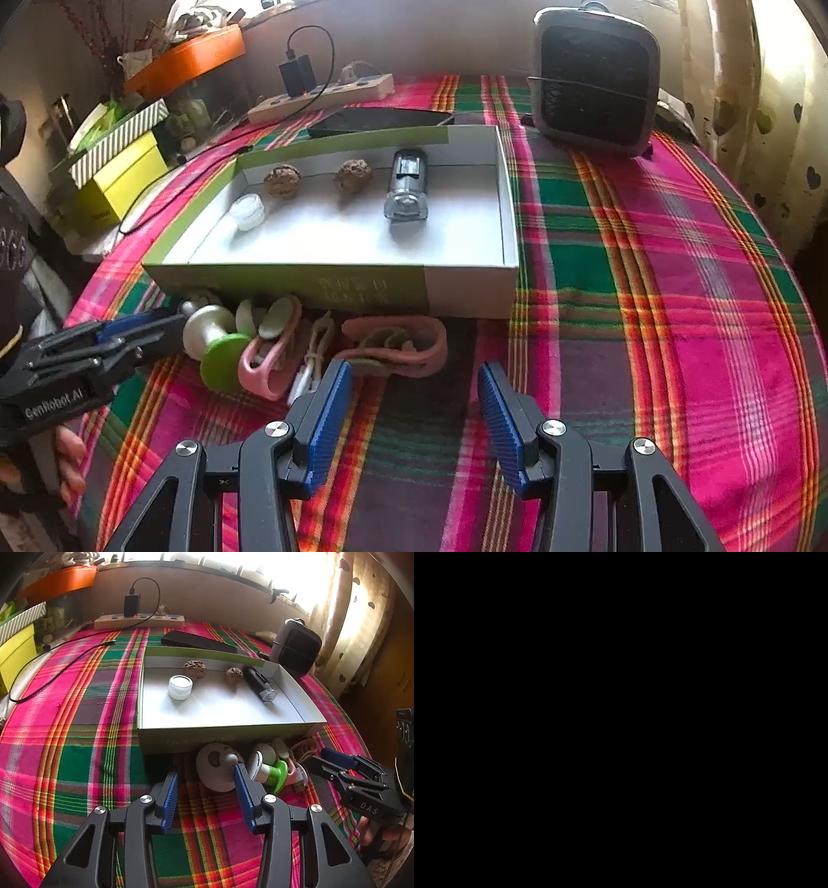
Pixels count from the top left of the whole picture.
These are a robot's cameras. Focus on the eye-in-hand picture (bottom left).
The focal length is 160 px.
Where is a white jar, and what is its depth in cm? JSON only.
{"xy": [180, 687], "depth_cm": 17.1}
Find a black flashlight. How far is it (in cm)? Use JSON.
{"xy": [259, 683], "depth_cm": 22.4}
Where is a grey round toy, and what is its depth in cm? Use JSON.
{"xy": [217, 766], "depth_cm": 11.9}
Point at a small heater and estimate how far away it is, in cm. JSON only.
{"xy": [298, 648], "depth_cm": 28.9}
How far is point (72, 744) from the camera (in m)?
0.114
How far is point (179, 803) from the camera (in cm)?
11.4
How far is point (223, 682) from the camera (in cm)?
22.9
